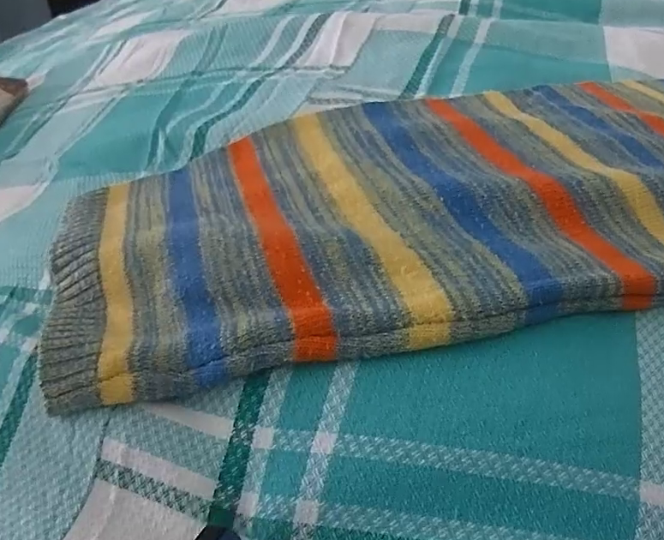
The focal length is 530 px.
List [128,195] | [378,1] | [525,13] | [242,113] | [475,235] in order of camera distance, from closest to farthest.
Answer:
1. [475,235]
2. [128,195]
3. [242,113]
4. [525,13]
5. [378,1]

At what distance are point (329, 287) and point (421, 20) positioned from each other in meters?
0.222

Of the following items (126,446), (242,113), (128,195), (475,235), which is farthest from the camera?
(242,113)

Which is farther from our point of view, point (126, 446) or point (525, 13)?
point (525, 13)

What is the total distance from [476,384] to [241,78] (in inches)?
8.53

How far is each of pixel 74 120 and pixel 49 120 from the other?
4.0 centimetres

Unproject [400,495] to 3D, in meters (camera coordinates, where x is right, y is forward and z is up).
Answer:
(0.012, 0.095, -0.043)

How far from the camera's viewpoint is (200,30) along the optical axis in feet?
1.089

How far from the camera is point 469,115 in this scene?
196 mm

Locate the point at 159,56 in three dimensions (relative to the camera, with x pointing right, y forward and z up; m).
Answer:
(-0.121, 0.325, 0.146)

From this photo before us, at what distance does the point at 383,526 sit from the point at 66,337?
4.21 inches

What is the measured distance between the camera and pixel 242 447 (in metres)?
0.110

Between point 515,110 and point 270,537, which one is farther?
point 515,110

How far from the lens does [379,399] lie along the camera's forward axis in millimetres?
114

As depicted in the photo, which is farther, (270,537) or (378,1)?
(378,1)

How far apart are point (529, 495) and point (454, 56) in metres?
0.228

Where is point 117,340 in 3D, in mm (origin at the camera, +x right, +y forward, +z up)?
(-60, 139, -16)

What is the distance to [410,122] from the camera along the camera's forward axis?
193 mm

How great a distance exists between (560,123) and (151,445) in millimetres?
175

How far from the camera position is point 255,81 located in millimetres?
261

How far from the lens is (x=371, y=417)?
11.1 centimetres

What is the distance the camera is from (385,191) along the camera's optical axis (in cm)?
16.2

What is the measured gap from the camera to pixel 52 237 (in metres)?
0.195
